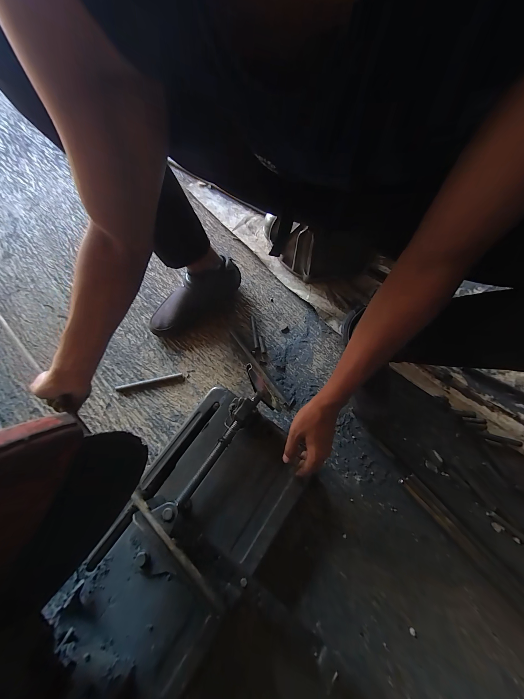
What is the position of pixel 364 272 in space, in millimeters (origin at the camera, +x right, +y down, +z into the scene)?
(280, -209, 662)

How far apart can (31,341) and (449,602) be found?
1014mm

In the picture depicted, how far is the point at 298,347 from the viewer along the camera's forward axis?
0.61 metres

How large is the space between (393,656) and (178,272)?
89.4 cm

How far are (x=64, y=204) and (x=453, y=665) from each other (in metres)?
1.39

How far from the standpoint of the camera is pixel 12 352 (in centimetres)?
59.5

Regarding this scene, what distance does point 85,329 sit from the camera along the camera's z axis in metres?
0.39

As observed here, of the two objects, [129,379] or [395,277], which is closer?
[395,277]

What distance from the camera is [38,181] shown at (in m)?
0.81

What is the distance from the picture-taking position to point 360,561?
445 mm

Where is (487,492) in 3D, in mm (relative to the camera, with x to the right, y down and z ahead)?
(443, 281, 480)

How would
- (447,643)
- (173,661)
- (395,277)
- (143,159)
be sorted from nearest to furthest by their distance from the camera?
(143,159), (395,277), (173,661), (447,643)

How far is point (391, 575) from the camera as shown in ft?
1.44

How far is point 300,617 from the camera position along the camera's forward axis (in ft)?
1.30

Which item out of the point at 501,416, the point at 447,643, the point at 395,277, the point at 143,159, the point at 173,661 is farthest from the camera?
the point at 501,416

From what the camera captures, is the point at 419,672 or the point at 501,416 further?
the point at 501,416

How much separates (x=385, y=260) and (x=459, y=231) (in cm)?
50.7

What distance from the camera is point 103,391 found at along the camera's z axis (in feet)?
1.85

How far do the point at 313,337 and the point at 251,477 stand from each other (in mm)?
352

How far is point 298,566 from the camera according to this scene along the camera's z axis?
0.43 metres

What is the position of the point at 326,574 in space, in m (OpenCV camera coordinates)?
(0.117, 0.402, 0.438)

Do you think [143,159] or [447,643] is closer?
[143,159]

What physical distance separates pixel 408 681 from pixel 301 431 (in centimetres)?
42.9
